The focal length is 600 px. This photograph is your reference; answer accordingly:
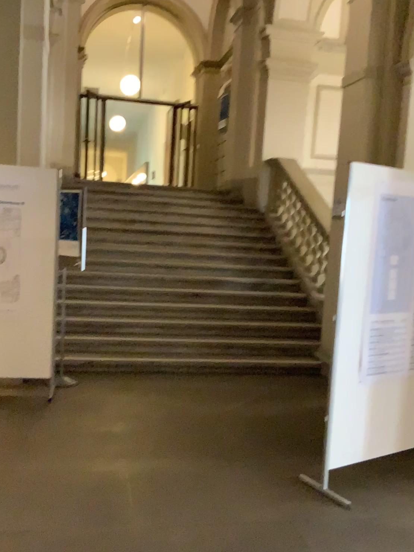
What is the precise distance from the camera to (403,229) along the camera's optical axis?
3703 millimetres

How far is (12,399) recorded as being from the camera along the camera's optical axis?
16.1 ft

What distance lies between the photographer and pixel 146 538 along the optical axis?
2.84 meters

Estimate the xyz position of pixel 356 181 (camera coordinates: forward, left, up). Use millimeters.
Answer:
(3585, -884, 558)

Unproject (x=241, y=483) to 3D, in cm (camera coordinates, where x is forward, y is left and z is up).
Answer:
(354, -21, -124)

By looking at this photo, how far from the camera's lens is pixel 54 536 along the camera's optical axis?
281cm

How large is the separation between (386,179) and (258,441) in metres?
2.02

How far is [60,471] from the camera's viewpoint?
3.55 metres

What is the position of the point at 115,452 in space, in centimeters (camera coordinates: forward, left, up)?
(391, 60, -117)

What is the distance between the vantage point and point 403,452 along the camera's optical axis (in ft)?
13.8

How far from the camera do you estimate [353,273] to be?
11.4 feet

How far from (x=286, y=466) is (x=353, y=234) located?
1548 mm

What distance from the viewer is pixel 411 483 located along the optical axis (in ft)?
12.2

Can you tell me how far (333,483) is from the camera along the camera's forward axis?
3616 mm

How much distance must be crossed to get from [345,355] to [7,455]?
7.21ft
